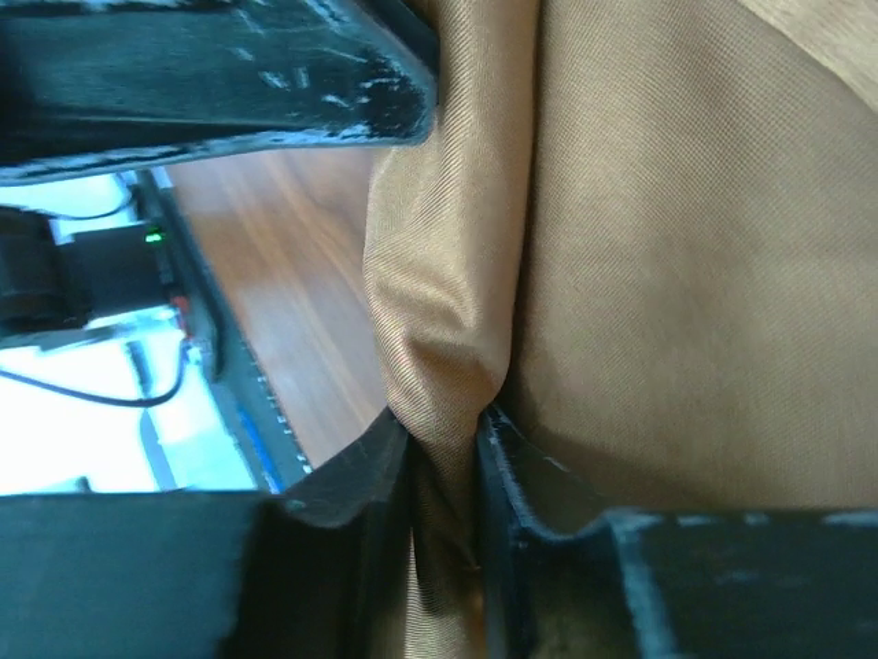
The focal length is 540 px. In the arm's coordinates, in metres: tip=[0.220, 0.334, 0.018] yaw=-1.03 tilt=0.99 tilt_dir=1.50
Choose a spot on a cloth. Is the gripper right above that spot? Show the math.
Cloth: at (623, 246)
Where the gripper would land: (470, 393)
Gap right in the image ≈ 0.045 m
Gap up in the image ≈ 0.050 m
Image right, in the arm's axes = (cos(yaw), sin(yaw)) = (cos(-1.03), sin(-1.03)) = (0.515, -0.857)
Image up, in the arm's axes = (-sin(yaw), cos(yaw)) = (0.857, 0.515)
Move = gap right × image right + gap up × image up = 0.045 × (0.515, -0.857) + 0.050 × (0.857, 0.515) = (0.066, -0.013) m
Goal = tip + move = (0.220, 0.334) + (0.066, -0.013) = (0.286, 0.321) m
Length of the move = √(0.066² + (-0.013)²) = 0.067 m
Lined up (within 0.02 m)? 0.067 ≥ 0.02, so no
